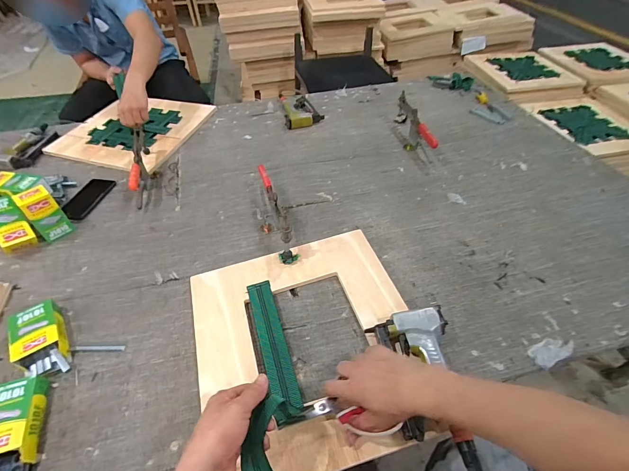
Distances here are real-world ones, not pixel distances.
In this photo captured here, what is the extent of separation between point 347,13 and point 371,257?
1.689m

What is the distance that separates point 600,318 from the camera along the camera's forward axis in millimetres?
641

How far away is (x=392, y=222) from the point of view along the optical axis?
0.832 m

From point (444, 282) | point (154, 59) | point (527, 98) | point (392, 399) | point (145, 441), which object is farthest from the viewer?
point (527, 98)

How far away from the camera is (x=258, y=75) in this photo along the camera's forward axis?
2.090m

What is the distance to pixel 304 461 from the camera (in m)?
0.482

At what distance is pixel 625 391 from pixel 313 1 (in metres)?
2.303

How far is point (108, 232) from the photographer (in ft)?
2.754

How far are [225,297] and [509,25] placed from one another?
2.307m

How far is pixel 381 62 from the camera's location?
2094 millimetres

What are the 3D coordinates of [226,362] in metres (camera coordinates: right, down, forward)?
(-0.156, 0.225, 0.587)

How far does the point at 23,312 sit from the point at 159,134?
695mm

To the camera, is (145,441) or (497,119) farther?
(497,119)

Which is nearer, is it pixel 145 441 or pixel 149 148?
pixel 145 441

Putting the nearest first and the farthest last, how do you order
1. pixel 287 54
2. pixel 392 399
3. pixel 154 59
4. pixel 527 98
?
pixel 392 399, pixel 154 59, pixel 527 98, pixel 287 54

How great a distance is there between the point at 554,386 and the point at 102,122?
1777 millimetres

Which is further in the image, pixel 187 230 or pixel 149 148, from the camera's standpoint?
pixel 149 148

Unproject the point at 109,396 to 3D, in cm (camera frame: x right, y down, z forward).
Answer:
(-34.6, 27.1, 56.0)

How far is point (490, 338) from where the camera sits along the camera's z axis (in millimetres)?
617

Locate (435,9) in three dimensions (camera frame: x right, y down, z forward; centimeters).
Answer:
(83.1, -155.3, 228.4)

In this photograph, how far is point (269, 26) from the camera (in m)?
1.901

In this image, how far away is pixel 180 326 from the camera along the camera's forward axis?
0.652 meters

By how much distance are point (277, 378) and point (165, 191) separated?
2.090ft
